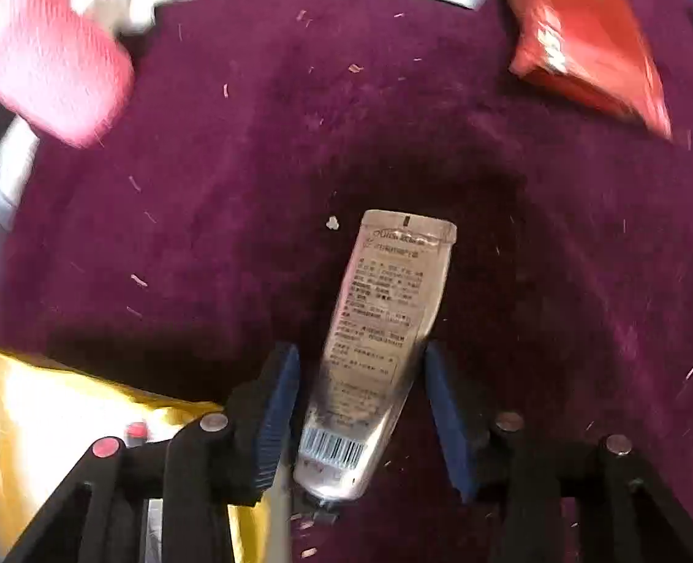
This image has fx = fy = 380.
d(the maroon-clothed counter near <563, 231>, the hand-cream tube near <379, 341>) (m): 0.080
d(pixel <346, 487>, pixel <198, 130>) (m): 0.184
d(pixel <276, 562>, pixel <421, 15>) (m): 0.260
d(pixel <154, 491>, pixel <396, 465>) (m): 0.086
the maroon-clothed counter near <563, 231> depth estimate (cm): 12.4
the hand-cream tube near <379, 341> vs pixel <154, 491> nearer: pixel <154, 491>
